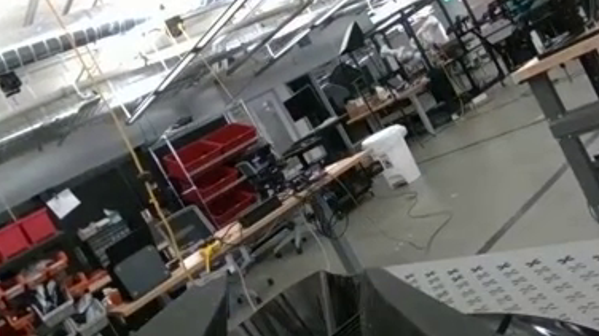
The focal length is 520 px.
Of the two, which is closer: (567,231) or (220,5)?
(567,231)

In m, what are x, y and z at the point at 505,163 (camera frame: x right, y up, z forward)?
(1.596, 0.028, 4.258)

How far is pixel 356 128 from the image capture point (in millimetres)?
6293

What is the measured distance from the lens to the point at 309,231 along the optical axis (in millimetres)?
5417

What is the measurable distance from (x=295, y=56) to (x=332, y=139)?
1.03 m

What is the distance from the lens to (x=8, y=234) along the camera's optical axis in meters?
2.19

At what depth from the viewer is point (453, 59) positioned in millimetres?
6432

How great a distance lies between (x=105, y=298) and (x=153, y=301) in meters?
0.23

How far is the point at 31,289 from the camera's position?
2.14 metres

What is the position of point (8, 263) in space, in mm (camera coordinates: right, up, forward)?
(-1286, -420, 2123)

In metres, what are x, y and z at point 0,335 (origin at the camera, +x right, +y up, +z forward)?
(-1.309, -0.731, 2.077)

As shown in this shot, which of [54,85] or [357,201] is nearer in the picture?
[54,85]

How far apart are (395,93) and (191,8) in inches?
99.65

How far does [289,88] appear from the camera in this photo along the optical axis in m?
5.95

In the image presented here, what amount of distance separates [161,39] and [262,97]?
4.132 ft

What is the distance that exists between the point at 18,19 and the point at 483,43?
4904 millimetres

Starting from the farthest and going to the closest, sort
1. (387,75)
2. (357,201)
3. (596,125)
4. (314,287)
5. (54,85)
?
(387,75) → (357,201) → (54,85) → (596,125) → (314,287)

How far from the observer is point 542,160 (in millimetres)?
3901

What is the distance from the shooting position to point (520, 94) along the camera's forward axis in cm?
636.0

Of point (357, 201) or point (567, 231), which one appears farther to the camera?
point (357, 201)

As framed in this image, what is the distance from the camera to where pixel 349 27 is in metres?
6.20

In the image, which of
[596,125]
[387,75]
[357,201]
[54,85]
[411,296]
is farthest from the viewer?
[387,75]

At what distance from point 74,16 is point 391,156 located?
10.716 ft
